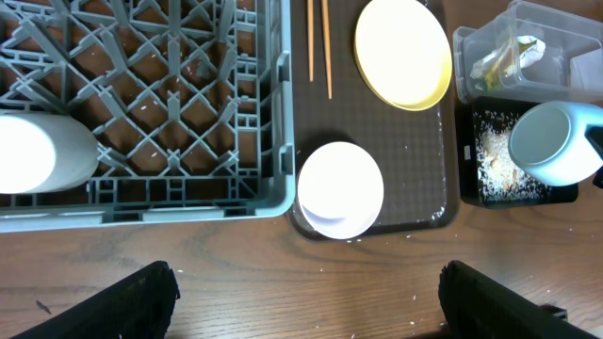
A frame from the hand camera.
(1) What lateral offset do the fingertips have to make up to be aligned with the black tray @ (407, 137) in metres? Answer in a sentence.
Solution: Compared with the fingertips, the black tray @ (407, 137) sits off to the side by 0.163 m right.
(2) How far does the arm still need to advance before the fingertips are even with the white cup @ (49, 152) in metres? Answer in a sentence.
Solution: The gripper's remaining advance to be level with the white cup @ (49, 152) is 0.138 m.
(3) The white cup @ (49, 152) — left of the gripper or not?
Solution: Yes.
(4) What's the approach-axis offset to the black tray @ (407, 137) from the fingertips in metres? Answer in a sentence.
Solution: Counting only the direction the gripper points, the black tray @ (407, 137) is ahead of the jaw tips by 0.383 m.
